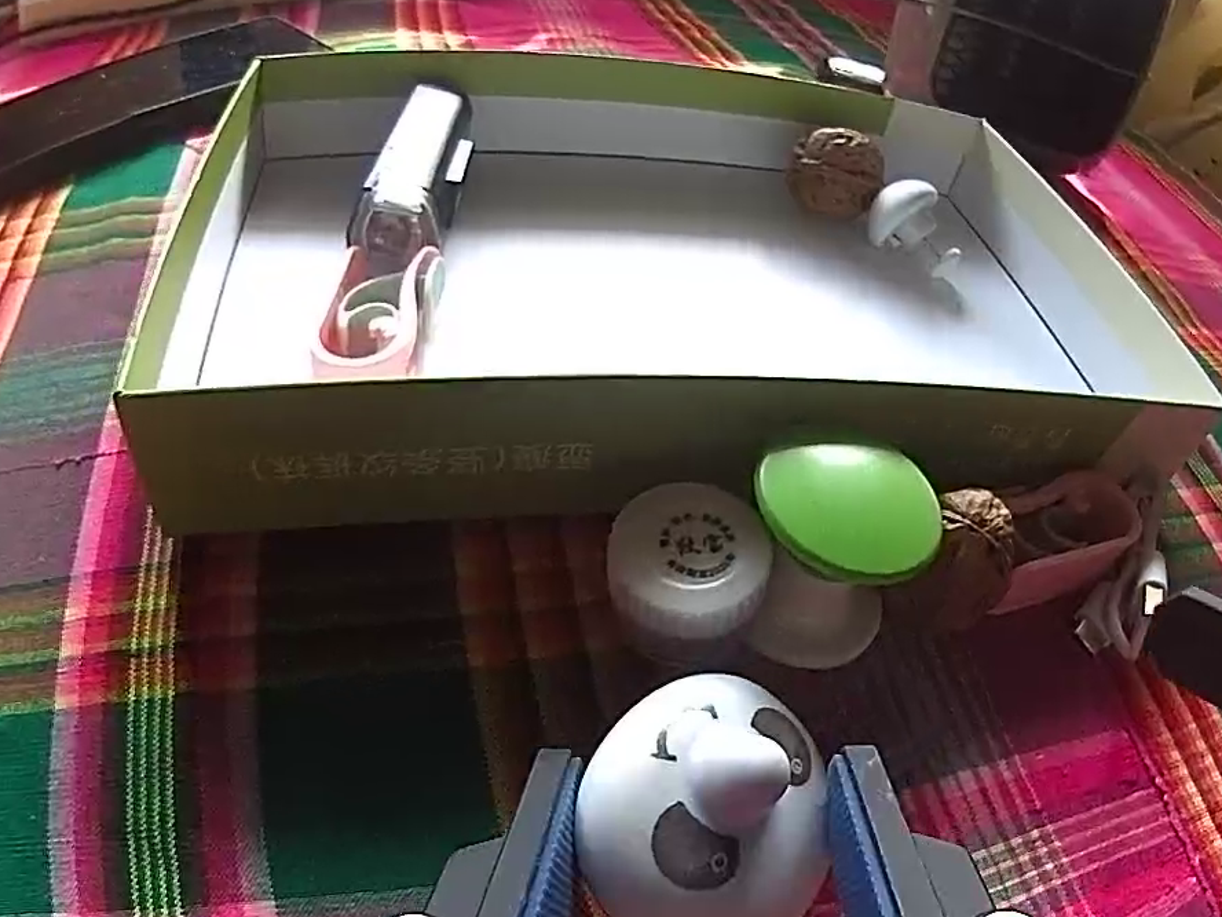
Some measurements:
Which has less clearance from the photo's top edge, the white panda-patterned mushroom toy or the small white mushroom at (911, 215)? the small white mushroom
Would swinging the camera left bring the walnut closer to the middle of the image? no
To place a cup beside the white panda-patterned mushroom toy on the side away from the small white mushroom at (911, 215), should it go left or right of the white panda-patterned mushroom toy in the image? left
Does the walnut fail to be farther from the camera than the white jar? no
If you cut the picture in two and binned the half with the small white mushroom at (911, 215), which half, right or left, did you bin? right
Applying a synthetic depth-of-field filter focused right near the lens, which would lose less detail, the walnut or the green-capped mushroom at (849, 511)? the green-capped mushroom
